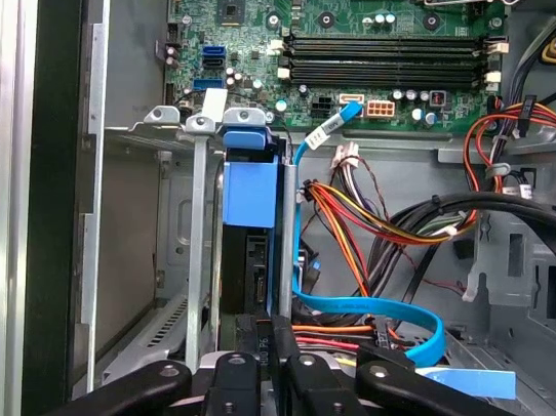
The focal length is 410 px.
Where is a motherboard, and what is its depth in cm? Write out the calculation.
Position in the image: (308, 19)
Opposite edges: (169, 25), (504, 30)
Size in pixels = √((504 − 169)² + (30 − 25)²) = 335 px
Actual size ≈ 24.0 cm
Distance = focal length × actual size / size in pixels = 410 × 24.0 / 335 = 29.4 cm
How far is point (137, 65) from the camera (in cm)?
26.2
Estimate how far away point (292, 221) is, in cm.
17.4
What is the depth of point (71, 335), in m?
0.157
